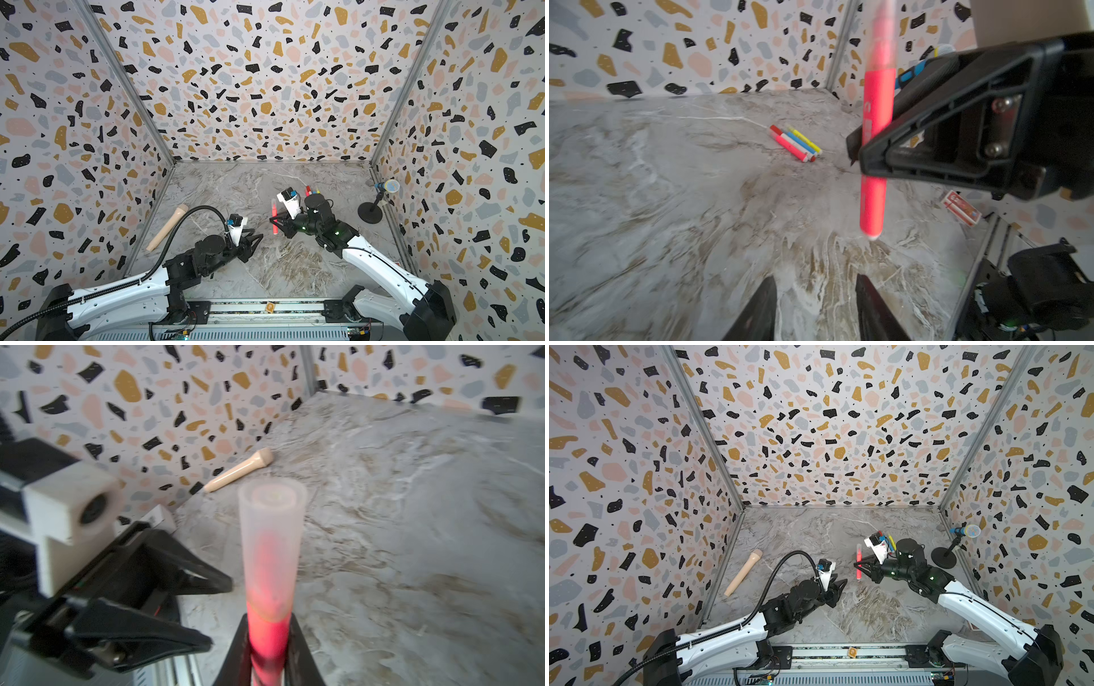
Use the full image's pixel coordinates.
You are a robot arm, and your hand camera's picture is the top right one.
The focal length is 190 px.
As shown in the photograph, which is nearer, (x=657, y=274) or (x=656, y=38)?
(x=657, y=274)

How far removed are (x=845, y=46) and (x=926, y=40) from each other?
0.302 meters

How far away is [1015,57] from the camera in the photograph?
80mm

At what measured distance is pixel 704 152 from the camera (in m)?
0.395

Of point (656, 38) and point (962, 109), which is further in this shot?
point (656, 38)

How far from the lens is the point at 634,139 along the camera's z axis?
14.41 inches

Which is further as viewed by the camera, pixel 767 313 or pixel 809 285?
pixel 809 285

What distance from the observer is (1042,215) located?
495 mm

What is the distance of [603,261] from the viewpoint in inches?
9.33

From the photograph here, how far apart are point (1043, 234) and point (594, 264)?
90.8 centimetres

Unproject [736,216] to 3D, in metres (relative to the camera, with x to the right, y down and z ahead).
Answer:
(-0.138, 0.063, 0.326)

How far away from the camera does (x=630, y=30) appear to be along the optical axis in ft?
1.306

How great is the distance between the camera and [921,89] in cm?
11.3

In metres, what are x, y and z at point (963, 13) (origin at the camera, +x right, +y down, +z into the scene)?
(0.378, -0.400, 0.501)

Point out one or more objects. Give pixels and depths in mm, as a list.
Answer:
- pink pen (877, 118): 101 mm

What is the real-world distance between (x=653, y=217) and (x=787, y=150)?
280mm

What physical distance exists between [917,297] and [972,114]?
1.080 ft

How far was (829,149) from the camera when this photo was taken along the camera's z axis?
52.7 centimetres
